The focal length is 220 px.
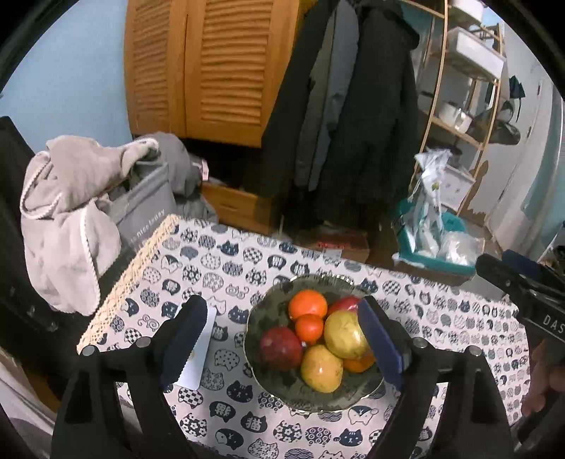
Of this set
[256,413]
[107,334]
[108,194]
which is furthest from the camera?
[108,194]

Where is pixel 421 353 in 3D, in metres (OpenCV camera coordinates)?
(0.055, 0.045, 0.063)

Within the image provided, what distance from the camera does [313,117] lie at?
19.66 inches

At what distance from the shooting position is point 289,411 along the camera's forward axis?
9.95 inches

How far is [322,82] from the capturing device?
0.439 m

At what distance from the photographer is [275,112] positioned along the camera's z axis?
21.32 inches

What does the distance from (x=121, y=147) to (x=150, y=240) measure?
312 millimetres

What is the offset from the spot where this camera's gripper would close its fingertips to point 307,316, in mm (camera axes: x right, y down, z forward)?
(41, 84, 185)

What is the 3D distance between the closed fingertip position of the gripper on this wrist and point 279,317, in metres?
0.272

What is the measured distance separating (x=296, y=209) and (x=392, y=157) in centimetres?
44.2

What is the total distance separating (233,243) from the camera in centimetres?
46.2

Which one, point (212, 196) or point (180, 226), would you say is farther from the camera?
point (212, 196)

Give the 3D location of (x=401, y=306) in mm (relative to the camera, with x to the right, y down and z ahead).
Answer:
(245, 139, 378)

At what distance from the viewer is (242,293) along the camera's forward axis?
40.2 cm

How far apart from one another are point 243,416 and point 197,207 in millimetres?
772

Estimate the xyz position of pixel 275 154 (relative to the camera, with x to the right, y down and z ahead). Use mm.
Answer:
(-17, -248, 604)

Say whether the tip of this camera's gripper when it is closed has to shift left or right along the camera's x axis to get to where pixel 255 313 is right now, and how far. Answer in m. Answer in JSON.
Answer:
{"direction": "left", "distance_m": 0.044}

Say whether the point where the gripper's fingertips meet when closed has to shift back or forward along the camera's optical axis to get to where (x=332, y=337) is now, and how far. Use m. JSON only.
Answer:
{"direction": "forward", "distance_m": 0.132}

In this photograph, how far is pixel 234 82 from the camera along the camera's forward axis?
1.809 feet

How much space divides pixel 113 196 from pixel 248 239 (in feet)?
1.245

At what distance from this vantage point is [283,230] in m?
1.009

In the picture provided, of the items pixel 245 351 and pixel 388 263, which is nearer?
pixel 245 351

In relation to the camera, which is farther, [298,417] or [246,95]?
[246,95]

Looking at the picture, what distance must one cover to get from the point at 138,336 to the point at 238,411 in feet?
0.706

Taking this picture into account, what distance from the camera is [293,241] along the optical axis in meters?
0.926

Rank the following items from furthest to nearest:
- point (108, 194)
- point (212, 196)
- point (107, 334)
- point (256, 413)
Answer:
point (212, 196) → point (108, 194) → point (107, 334) → point (256, 413)

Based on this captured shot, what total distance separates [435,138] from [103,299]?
4.306 feet
